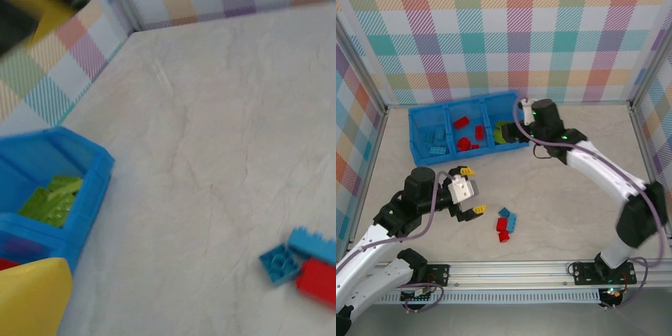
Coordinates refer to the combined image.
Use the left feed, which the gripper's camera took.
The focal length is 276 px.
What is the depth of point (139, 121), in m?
0.54
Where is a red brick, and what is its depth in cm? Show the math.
Location: (321, 283)
Opposite edges: (315, 300), (331, 265)
Size in pixels = sqrt((331 - 315)^2 + (300 - 265)^2) = 38 px
Actual size ≈ 3.5 cm
Distance from the camera = focal length * actual size / size in pixels = 276 * 3.5 / 38 = 25.4 cm
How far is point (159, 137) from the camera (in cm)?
49.2
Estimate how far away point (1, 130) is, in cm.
55.7
